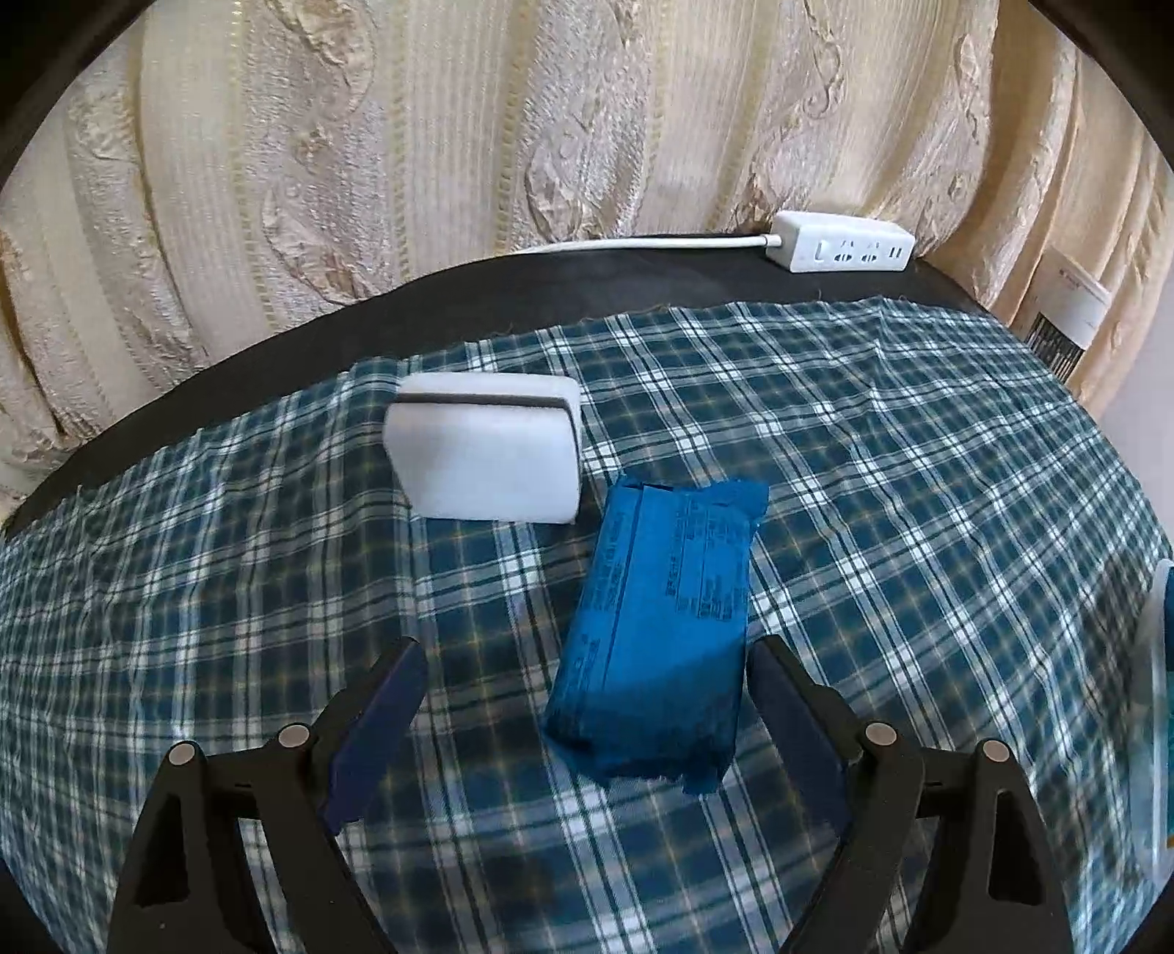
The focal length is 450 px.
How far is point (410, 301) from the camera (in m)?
0.251
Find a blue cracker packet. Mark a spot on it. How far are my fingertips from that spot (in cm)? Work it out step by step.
Where the fingertips would meet: at (589, 633), depth ≈ 13.1 cm
Blue cracker packet: at (646, 697), depth ≈ 10.4 cm
Forward = object depth - fingertip depth = 10.4 - 13.1 = -2.7 cm
Right of the fingertips ≈ 1.4 cm
Down from the fingertips ≈ 1.0 cm
Distance = √(forward² + right² + down²) = √((-2.7)² + 1.4² + 1.0²) = 3.2 cm
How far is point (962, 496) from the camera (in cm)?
16.5
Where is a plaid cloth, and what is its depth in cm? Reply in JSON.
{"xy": [955, 555], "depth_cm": 14.7}
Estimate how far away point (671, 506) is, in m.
0.136
